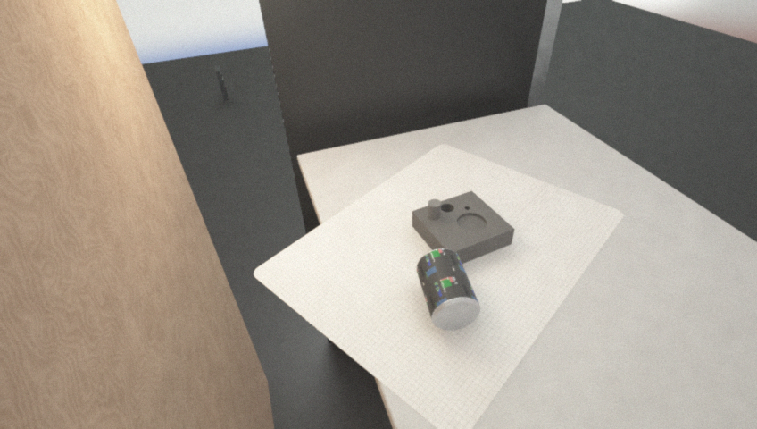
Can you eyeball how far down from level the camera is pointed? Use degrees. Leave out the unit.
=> 39
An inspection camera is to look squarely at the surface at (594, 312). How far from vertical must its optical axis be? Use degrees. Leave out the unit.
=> 0
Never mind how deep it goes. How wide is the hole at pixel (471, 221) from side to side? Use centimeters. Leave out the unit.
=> 5
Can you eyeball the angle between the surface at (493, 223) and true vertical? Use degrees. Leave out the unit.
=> 90
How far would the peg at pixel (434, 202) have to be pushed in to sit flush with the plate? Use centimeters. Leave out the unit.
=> 3
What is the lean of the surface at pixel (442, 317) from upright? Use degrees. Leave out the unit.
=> 0
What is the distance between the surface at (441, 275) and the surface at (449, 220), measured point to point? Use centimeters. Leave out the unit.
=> 17
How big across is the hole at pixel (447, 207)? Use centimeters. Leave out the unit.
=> 3
